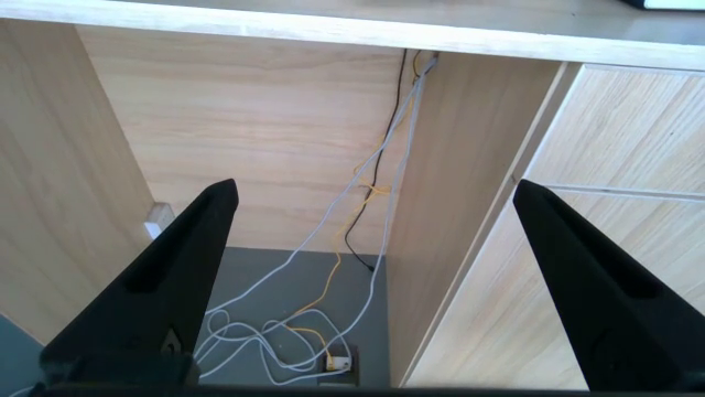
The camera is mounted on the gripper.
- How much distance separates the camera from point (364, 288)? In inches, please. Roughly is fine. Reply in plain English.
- Point (364, 288) sits 49 inches from the camera.
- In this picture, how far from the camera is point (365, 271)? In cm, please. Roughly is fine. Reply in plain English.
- The z-distance from the camera to point (365, 271) is 129 centimeters.
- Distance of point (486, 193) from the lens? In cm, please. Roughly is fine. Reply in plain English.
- The range from the camera to point (486, 193) is 49 centimeters.
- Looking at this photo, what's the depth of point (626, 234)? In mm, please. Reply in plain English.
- From the lens, point (626, 234) is about 359 millimeters away.
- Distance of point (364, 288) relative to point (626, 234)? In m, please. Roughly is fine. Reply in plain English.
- A string stretched from point (626, 234) to point (364, 288) would measure 0.95 meters.
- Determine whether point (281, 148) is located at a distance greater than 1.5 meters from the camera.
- no
